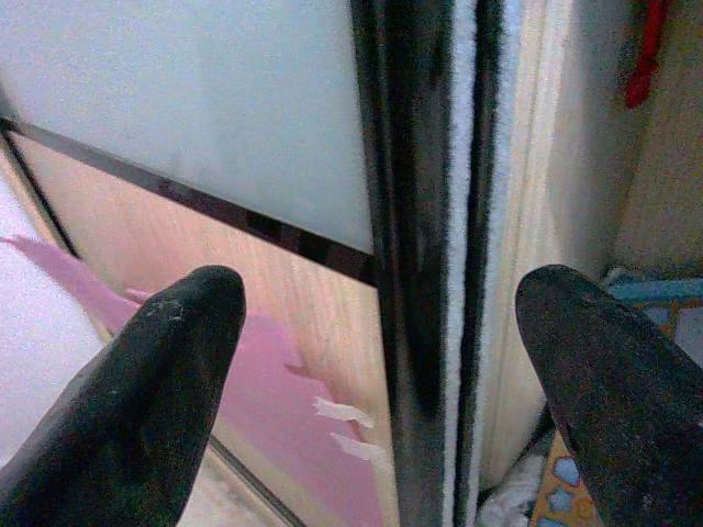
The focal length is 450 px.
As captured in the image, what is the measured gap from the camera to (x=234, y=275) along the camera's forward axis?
9.7 cm

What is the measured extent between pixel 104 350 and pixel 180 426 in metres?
0.016

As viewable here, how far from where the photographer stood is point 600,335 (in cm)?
7.2

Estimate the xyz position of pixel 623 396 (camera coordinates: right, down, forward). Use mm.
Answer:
(39, 20, 65)

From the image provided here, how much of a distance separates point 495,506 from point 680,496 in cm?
53.8

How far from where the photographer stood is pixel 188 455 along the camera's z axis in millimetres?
69

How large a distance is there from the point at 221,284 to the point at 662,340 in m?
0.076

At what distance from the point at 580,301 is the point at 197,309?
0.067 m

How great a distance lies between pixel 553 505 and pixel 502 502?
5.5cm

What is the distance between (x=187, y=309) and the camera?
2.87 inches

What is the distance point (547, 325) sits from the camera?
0.290 ft

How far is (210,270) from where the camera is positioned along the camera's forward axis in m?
0.092

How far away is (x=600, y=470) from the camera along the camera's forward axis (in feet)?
0.233

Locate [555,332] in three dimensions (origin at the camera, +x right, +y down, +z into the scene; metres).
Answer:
(0.038, 0.013, 0.085)

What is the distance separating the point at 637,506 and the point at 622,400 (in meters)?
0.014

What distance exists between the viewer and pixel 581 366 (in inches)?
2.97

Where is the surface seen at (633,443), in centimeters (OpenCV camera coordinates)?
(3.9, 2.5, 6.2)

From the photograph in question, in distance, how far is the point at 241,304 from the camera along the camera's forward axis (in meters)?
0.097
